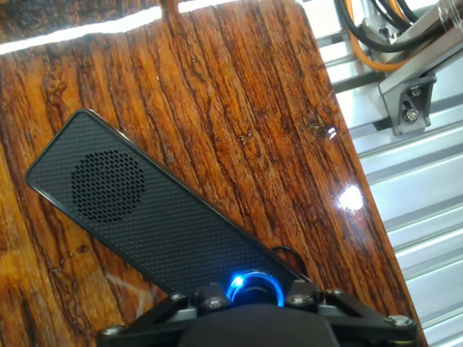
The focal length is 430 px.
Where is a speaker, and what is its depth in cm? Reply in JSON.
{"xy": [115, 192], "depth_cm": 26.5}
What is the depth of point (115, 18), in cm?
33.8
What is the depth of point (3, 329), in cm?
30.3
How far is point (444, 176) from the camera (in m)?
0.364
